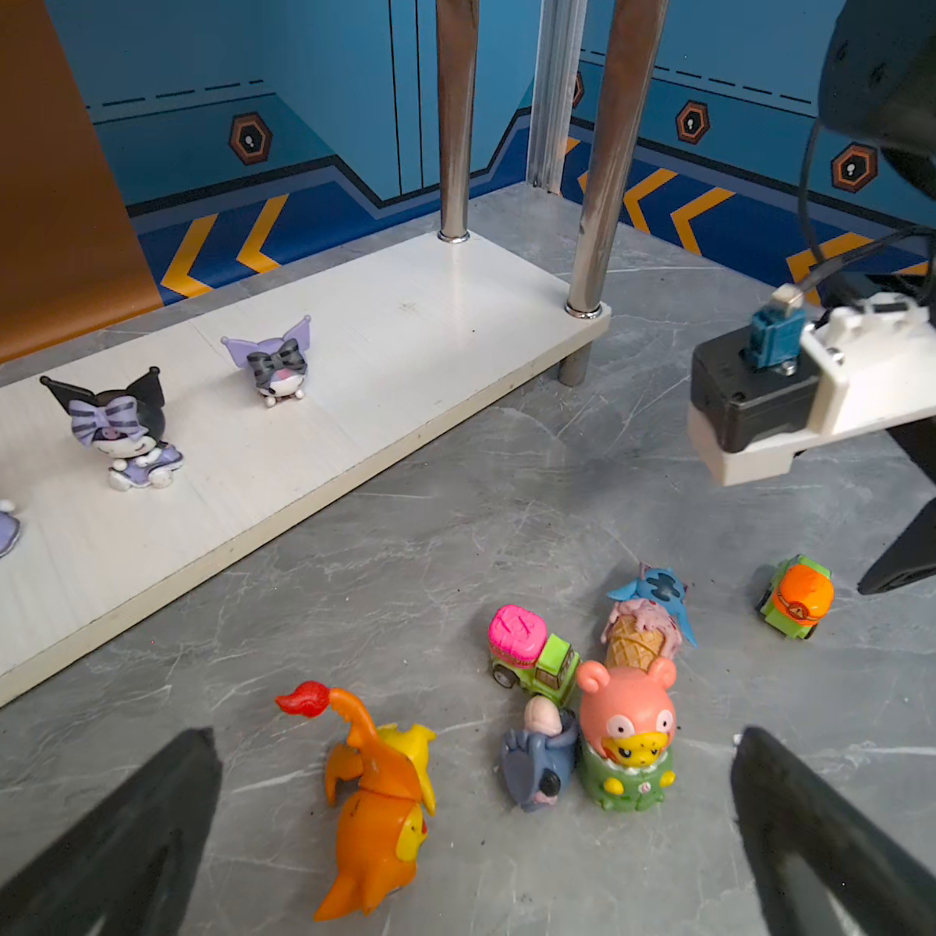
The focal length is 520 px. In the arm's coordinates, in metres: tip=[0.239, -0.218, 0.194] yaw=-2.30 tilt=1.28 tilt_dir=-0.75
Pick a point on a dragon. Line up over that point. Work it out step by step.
Dragon: pixel (377, 810)
Where the gripper would land: (450, 926)
Offset right in the image ≈ -0.031 m
Offset up in the image ≈ 0.031 m
Image right, in the arm's axes = (cos(yaw), sin(yaw)) = (cos(-2.30), sin(-2.30)) = (-0.666, -0.746)
Image up, in the arm's axes = (-sin(yaw), cos(yaw)) = (0.746, -0.666)
Move = offset right × image right + offset up × image up = -0.031 × (-0.666, -0.746) + 0.031 × (0.746, -0.666) = (0.044, 0.002) m
New position = tip + move = (0.239, -0.218) + (0.044, 0.002) = (0.283, -0.216) m
Distance to move = √(0.044² + 0.002²) = 0.044 m
Lined up before moving (within 0.02 m)? 0.044 ≥ 0.02, so no
